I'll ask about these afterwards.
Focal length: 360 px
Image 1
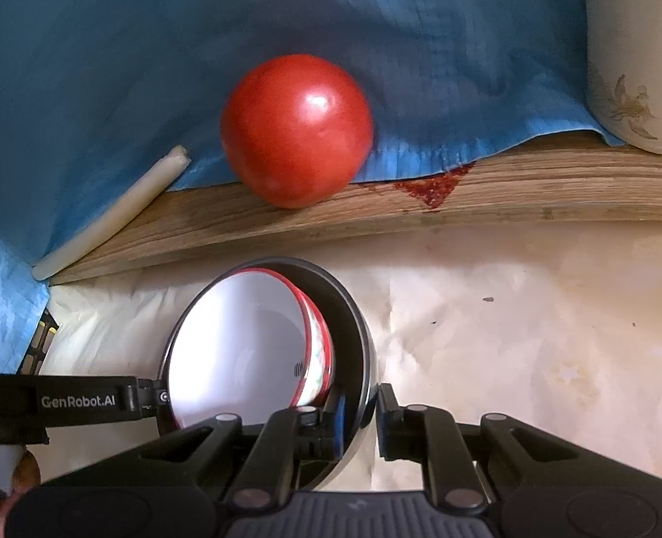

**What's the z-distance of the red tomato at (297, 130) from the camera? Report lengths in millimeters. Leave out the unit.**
130

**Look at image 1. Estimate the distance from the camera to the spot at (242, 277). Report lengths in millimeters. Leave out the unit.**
162

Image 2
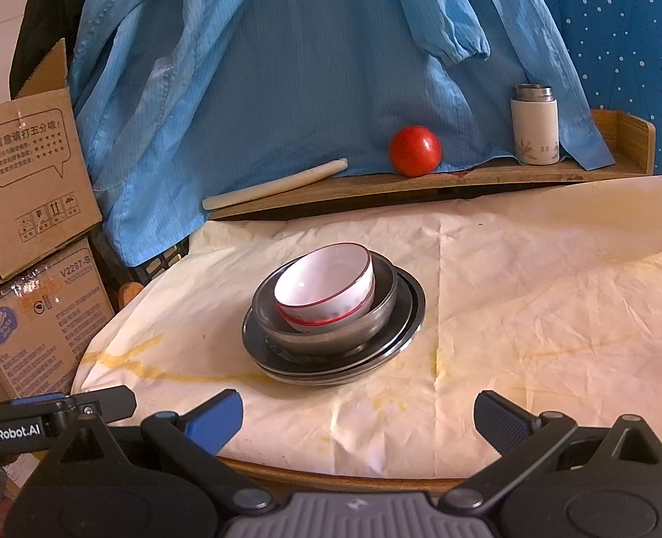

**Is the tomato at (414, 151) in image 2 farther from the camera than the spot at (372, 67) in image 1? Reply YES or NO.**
YES

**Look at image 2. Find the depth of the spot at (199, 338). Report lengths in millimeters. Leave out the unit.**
378

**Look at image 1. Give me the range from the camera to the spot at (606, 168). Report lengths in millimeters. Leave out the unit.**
119

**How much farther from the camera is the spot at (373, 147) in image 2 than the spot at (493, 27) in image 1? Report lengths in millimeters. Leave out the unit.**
381

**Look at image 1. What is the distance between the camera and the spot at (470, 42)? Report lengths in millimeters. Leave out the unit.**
137

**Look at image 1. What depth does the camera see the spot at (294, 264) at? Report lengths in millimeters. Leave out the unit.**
168

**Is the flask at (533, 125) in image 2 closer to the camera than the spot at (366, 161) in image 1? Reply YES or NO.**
NO

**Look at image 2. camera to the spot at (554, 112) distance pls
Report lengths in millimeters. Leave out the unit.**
362

